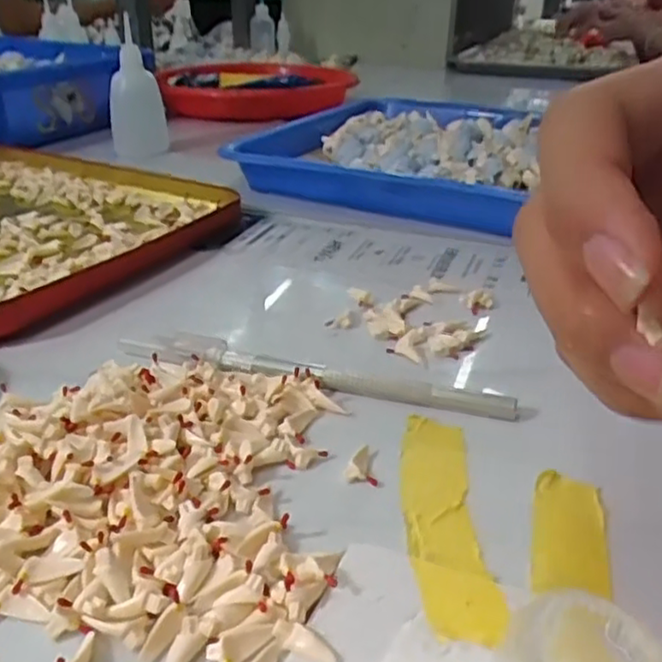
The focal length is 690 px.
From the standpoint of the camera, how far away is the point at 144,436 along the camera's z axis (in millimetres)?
209

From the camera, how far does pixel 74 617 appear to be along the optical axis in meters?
0.16

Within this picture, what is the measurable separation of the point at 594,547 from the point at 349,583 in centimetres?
7.0

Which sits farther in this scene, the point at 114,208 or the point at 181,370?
the point at 114,208

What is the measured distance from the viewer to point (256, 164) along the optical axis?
1.456 ft

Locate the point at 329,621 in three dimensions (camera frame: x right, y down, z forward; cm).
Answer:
(0.0, 6.9, 16.2)

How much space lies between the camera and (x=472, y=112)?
0.59m

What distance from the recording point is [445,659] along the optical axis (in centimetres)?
14.9

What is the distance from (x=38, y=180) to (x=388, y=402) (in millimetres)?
335

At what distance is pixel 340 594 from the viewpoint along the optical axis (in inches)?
6.64

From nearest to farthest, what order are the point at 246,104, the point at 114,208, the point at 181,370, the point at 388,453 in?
the point at 388,453, the point at 181,370, the point at 114,208, the point at 246,104

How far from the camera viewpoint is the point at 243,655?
0.15 m

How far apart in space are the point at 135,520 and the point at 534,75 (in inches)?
36.29

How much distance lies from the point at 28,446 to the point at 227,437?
59 mm

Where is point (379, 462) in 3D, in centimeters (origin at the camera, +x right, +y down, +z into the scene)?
(1.5, 4.2, 21.8)

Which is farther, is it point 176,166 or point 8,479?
point 176,166

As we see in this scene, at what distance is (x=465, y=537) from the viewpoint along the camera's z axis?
18.9cm

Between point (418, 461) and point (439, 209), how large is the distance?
0.21 m

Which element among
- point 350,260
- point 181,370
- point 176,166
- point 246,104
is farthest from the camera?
point 246,104

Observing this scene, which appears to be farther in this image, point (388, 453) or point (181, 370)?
point (181, 370)

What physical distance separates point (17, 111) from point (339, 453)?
465 millimetres

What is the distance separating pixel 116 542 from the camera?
0.18 meters

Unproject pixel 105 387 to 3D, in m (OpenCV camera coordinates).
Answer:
(-0.077, 0.019, 0.233)
